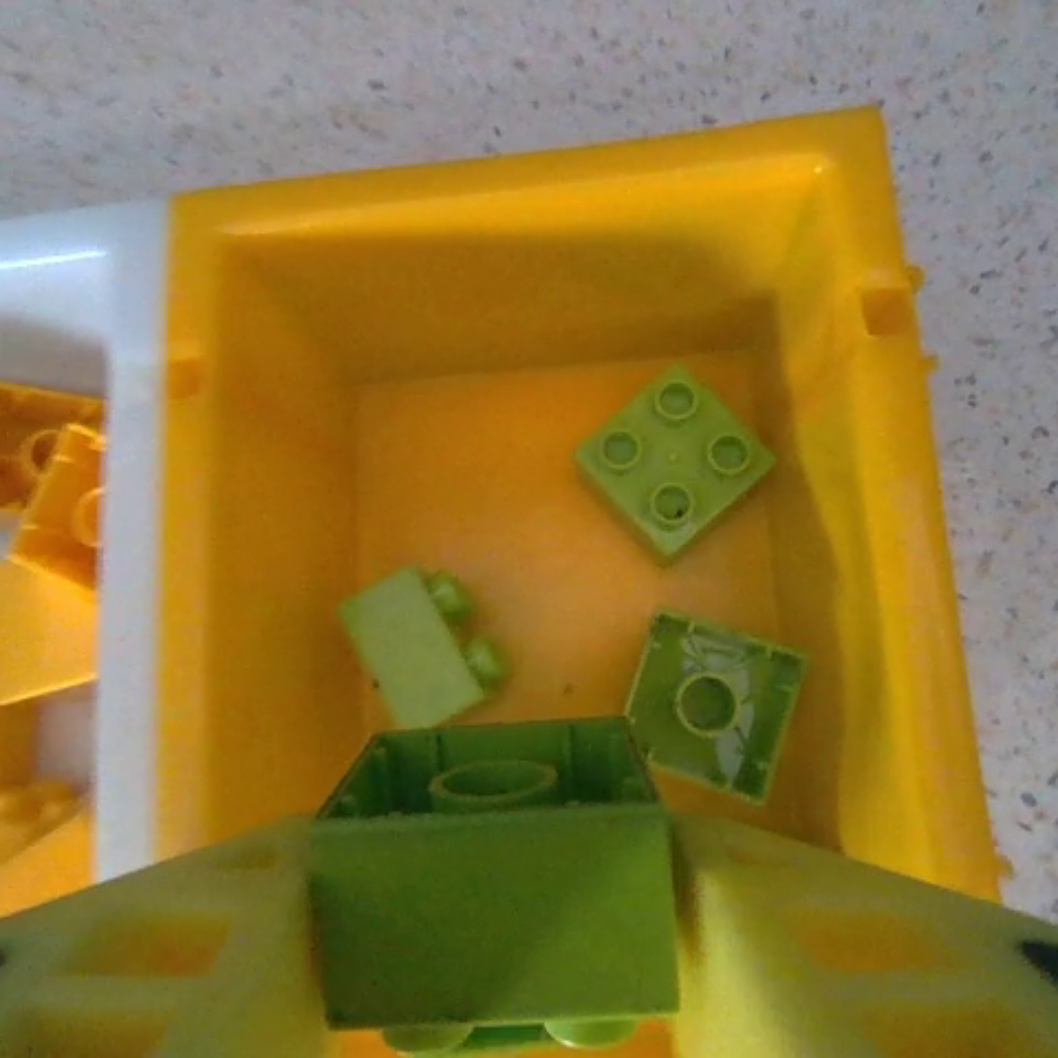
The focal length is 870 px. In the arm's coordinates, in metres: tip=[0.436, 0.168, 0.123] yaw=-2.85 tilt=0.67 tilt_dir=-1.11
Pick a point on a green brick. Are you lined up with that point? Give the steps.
Green brick: pixel (492, 876)
Spot straight below the gripper: (501, 858)
Gap right in the image: about 0.002 m
Gap up in the image: about 0.002 m
Image right, in the arm's axes = (cos(yaw), sin(yaw)) = (cos(-2.85), sin(-2.85)) = (-0.958, -0.287)
Image up, in the arm's axes = (-sin(yaw), cos(yaw)) = (0.287, -0.958)
Move = gap right * image right + gap up * image up = 0.002 * (-0.958, -0.287) + 0.002 * (0.287, -0.958) = (-0.001, -0.002) m
New position = tip + move = (0.436, 0.168) + (-0.001, -0.002) = (0.435, 0.166) m
Length of the move = sqrt((-0.001)^2 + (-0.002)^2) = 0.002 m
Lined up (within 0.02 m)? 0.002 < 0.02, so yes
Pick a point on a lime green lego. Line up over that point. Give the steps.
Lime green lego: pixel (673, 461)
Spot straight below the gripper: (501, 858)
Gap right in the image: about 0.026 m
Gap up in the image: about 0.067 m
Image right, in the arm's axes = (cos(yaw), sin(yaw)) = (cos(-2.85), sin(-2.85)) = (-0.958, -0.287)
Image up, in the arm's axes = (-sin(yaw), cos(yaw)) = (0.287, -0.958)
Move = gap right * image right + gap up * image up = 0.026 * (-0.958, -0.287) + 0.067 * (0.287, -0.958) = (-0.006, -0.072) m
New position = tip + move = (0.436, 0.168) + (-0.006, -0.072) = (0.430, 0.096) m
Length of the move = sqrt((-0.006)^2 + (-0.072)^2) = 0.072 m
Already lined up (within 0.02 m)? 0.072 >= 0.02, so no
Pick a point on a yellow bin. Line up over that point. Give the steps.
Yellow bin: pixel (400, 347)
Spot straight below the gripper: (501, 858)
Gap right in the image: about -0.033 m
Gap up in the image: about 0.096 m
Image right, in the arm's axes = (cos(yaw), sin(yaw)) = (cos(-2.85), sin(-2.85)) = (-0.958, -0.287)
Image up, in the arm's axes = (-sin(yaw), cos(yaw)) = (0.287, -0.958)
Move = gap right * image right + gap up * image up = -0.033 * (-0.958, -0.287) + 0.096 * (0.287, -0.958) = (0.059, -0.082) m
New position = tip + move = (0.436, 0.168) + (0.059, -0.082) = (0.495, 0.086) m
Length of the move = sqrt(0.059^2 + (-0.082)^2) = 0.101 m
Already lined up (within 0.02 m)? 0.101 >= 0.02, so no
